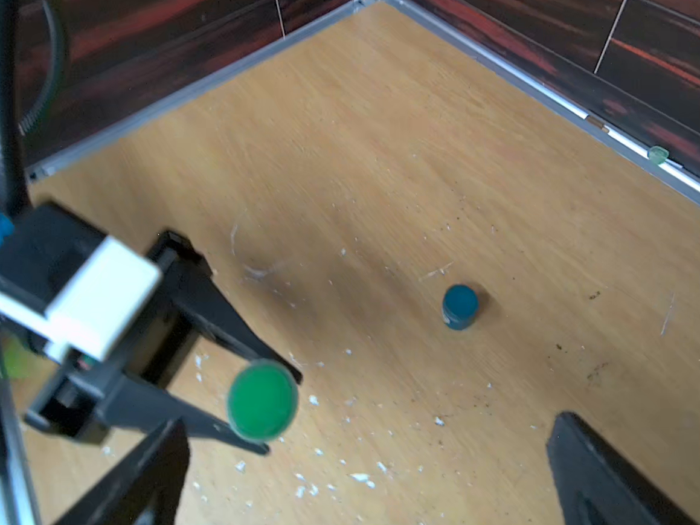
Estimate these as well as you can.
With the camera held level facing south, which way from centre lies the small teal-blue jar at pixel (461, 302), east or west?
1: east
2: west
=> 2
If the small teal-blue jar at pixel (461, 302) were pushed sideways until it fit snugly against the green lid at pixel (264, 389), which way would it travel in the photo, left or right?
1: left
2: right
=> 1
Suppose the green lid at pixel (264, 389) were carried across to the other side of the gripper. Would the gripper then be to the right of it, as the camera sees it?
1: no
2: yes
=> 1
